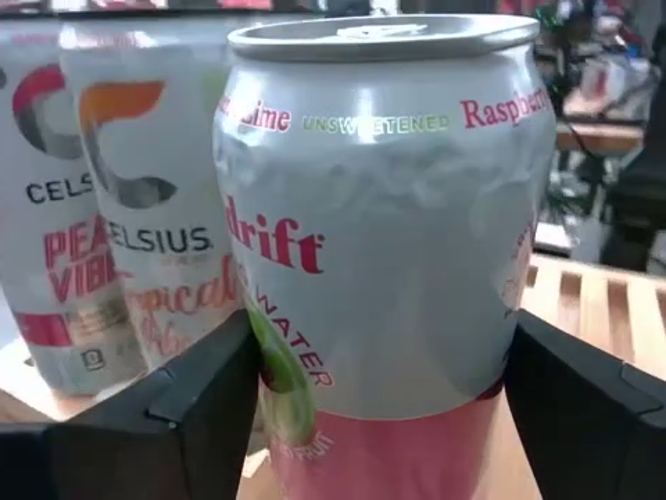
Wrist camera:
camera-nearest of the surface at (576, 460) and the surface at (217, 70):
the surface at (576, 460)
camera-nearest of the surface at (3, 182) and the surface at (161, 403):
the surface at (161, 403)
the surface at (179, 415) depth value:
6.2 centimetres
lens-to-surface at (382, 47) distance:
5.5 centimetres
the surface at (120, 397) camera depth:
6.5 centimetres
the surface at (161, 403) → the surface at (217, 70) length:
7.9 centimetres
